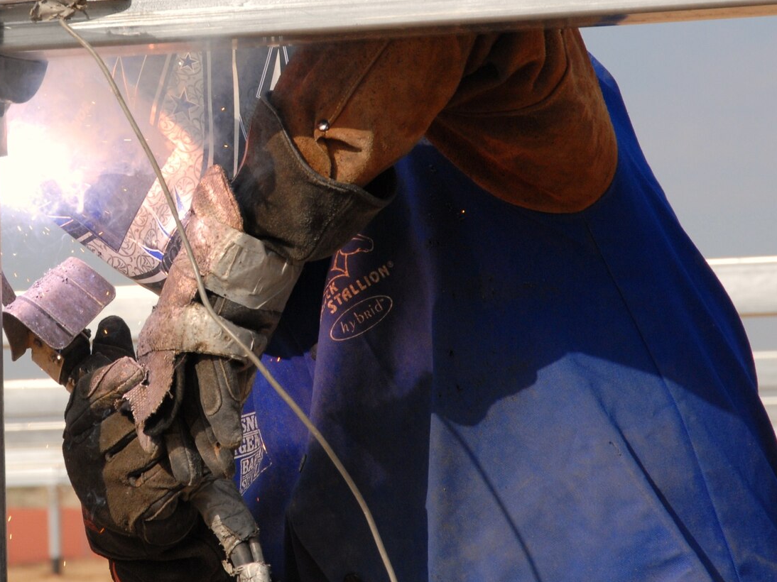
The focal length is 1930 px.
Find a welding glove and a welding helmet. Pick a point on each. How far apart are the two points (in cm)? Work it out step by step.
Welding glove: at (238, 290), depth ≈ 151.1 cm
Welding helmet: at (175, 134), depth ≈ 177.2 cm
Difference across the image ≈ 14.2 cm
Depth difference = 177.2 − 151.1 = 26.1 cm
Straight-line distance = √(difference across the image² + depth difference²) = √(14.2² + 26.1²) = 29.7 cm
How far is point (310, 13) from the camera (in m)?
1.27
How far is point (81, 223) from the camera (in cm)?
184.4
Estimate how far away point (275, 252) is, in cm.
151.7
